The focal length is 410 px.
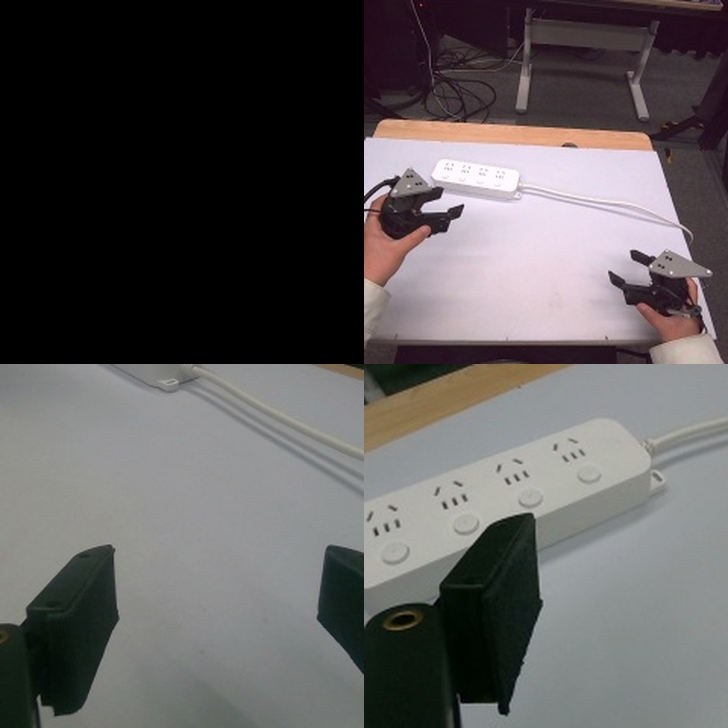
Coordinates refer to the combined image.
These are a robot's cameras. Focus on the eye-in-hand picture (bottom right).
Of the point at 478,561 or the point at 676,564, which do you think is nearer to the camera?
the point at 478,561

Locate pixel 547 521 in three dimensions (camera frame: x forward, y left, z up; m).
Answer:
(0.259, -0.002, 0.015)

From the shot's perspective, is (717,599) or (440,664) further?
(717,599)

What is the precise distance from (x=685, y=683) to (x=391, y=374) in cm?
187.0

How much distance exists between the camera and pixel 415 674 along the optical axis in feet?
0.214

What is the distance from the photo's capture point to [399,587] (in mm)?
245

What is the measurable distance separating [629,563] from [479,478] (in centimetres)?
11.2

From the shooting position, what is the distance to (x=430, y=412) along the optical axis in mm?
425

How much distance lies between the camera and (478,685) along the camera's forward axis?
84mm

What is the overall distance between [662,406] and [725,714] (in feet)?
0.904

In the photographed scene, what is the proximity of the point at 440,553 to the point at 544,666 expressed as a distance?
8.7cm

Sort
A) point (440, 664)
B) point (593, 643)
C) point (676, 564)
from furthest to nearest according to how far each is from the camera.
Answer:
point (676, 564)
point (593, 643)
point (440, 664)

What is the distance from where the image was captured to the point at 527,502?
25.9cm

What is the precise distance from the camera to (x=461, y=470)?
0.287 metres

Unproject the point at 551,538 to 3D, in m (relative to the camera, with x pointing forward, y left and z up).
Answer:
(0.272, -0.005, 0.005)

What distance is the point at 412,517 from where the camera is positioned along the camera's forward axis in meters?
0.265

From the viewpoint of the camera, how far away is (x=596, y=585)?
0.259m
